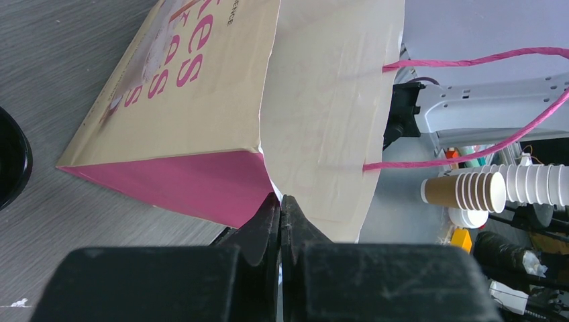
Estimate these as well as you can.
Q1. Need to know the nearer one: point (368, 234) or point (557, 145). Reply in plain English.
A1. Should be point (368, 234).

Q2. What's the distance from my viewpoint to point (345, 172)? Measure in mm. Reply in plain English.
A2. The depth is 248 millimetres.

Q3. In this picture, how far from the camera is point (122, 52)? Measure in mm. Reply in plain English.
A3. About 337 millimetres.

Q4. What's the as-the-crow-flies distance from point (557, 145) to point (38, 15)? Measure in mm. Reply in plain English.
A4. Looks like 1744 millimetres.

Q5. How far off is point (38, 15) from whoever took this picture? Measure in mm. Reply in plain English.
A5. Its depth is about 292 millimetres.

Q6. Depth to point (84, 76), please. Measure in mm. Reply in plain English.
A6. Maybe 313 millimetres.

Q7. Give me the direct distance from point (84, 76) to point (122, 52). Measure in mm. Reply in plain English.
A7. Looks like 50 millimetres.

